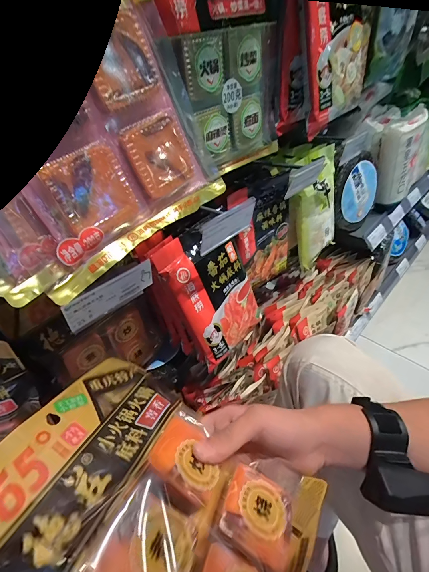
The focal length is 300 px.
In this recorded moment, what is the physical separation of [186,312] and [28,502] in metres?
0.292

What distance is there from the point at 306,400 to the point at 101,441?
10.72 inches

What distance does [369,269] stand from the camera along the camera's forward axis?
874mm

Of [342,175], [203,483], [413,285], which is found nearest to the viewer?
[203,483]

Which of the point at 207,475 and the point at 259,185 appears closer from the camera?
the point at 207,475

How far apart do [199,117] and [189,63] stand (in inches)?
2.02

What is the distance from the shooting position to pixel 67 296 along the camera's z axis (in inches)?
9.16

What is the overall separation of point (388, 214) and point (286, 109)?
2.120 ft

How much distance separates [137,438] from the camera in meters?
0.237

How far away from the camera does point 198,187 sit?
0.994 ft

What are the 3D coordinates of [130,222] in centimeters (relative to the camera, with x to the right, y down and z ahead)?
(-7.5, -5.7, 26.5)

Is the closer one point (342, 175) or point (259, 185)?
point (259, 185)

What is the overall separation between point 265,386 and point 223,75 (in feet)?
1.946

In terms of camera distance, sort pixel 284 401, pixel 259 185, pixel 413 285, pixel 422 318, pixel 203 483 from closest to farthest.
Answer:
pixel 203 483
pixel 284 401
pixel 259 185
pixel 422 318
pixel 413 285

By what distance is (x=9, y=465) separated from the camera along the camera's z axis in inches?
7.85

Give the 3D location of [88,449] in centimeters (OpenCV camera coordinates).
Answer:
(-9.6, 12.5, 22.5)

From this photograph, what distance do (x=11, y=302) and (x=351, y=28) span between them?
0.539 metres

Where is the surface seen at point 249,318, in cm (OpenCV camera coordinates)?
(6.4, 5.9, 54.0)

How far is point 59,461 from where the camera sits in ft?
0.697

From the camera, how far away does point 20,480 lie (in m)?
0.195

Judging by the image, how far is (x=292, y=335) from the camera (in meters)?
0.714

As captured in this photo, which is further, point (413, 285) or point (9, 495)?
point (413, 285)

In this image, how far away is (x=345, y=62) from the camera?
0.424 m
